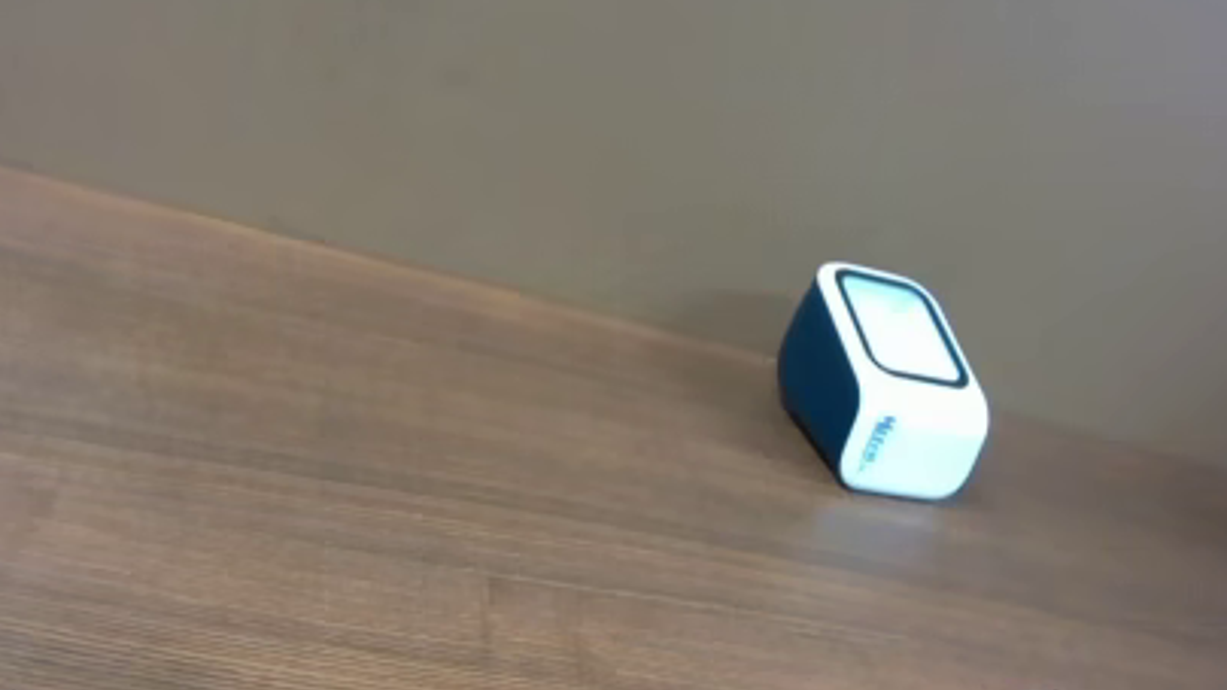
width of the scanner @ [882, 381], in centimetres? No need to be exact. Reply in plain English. From the image, the width of the scanner @ [882, 381] is estimated at 10 centimetres.
